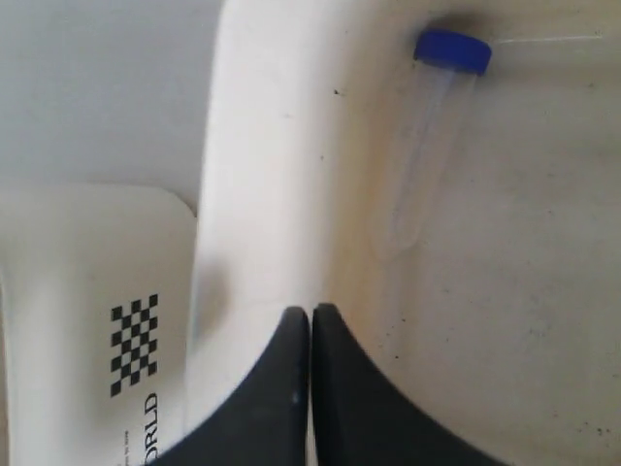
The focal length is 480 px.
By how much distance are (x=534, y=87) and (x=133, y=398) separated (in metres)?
0.254

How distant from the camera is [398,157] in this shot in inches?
9.92

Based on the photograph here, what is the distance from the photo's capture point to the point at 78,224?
0.741 ft

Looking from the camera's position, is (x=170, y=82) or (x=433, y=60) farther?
(x=170, y=82)

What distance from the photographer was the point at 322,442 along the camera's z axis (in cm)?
9.2

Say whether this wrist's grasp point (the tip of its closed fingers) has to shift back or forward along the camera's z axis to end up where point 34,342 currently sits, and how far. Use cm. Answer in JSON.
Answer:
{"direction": "forward", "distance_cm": 7.7}

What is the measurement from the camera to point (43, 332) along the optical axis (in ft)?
0.659

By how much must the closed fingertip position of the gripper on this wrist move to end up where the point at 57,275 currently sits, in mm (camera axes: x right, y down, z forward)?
(-107, -5, 87)

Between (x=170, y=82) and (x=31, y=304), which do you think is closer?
(x=31, y=304)

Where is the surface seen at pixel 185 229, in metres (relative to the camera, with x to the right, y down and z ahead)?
(-0.077, 0.010, 0.300)

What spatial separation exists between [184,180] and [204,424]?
10.36 inches

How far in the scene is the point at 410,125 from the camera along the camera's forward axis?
248 mm

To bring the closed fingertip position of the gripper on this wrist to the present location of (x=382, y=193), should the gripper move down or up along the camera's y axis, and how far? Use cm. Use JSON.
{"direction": "up", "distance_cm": 4.3}

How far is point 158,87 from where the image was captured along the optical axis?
1.059ft

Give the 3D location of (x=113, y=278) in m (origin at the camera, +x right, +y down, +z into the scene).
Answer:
(-0.097, 0.032, 0.238)

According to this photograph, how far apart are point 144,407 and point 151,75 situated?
0.209 metres

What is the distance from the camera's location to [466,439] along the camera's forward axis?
248 millimetres

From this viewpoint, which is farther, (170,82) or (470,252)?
(170,82)

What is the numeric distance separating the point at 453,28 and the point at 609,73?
0.070 metres

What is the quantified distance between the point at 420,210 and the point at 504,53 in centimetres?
8.4

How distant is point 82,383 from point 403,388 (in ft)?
0.527

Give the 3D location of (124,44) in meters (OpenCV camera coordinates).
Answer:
(-0.128, -0.117, 0.333)

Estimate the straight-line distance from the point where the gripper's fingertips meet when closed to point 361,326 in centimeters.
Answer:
15.5

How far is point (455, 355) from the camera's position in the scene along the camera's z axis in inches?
9.71

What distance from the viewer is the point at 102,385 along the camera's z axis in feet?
0.768
